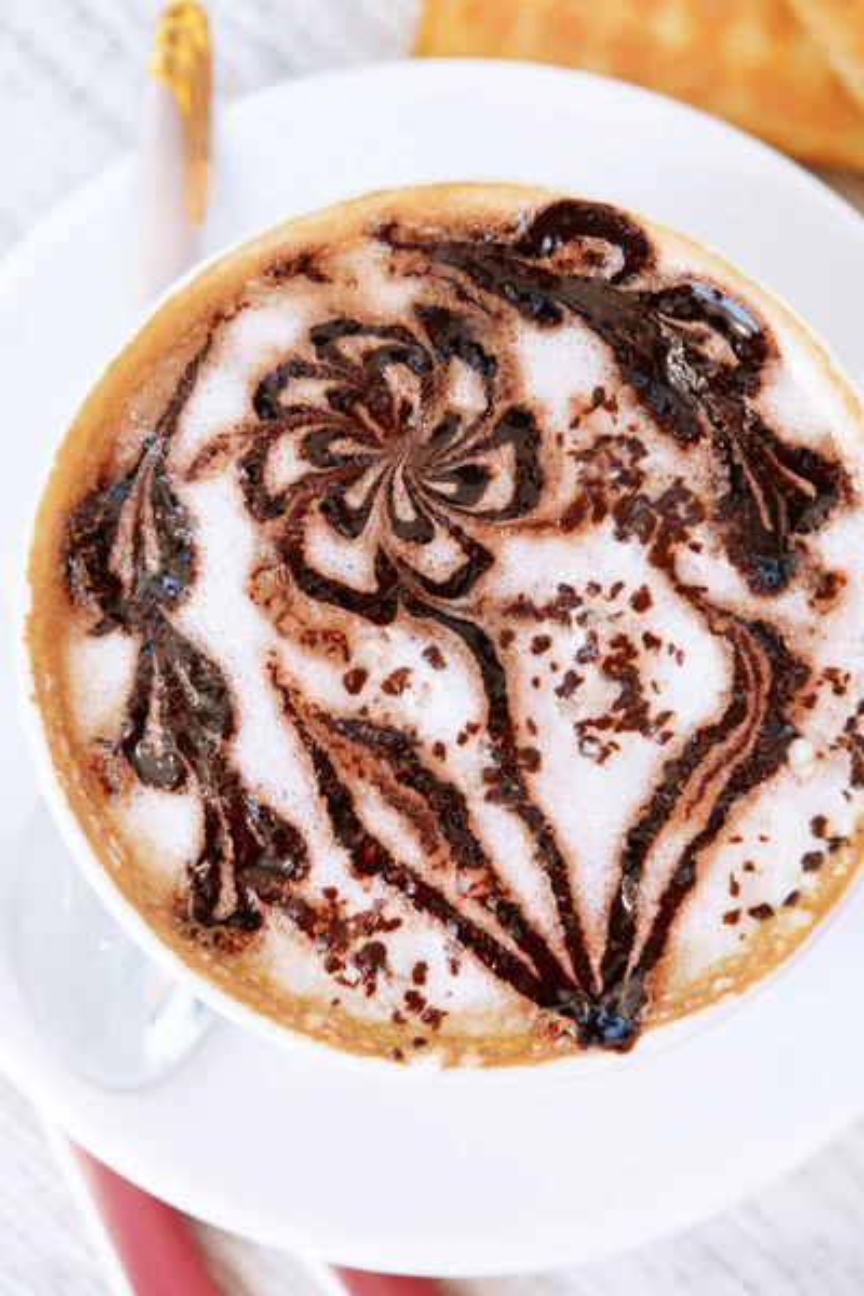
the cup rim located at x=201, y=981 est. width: 10.2 cm
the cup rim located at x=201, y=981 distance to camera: 25.2 cm
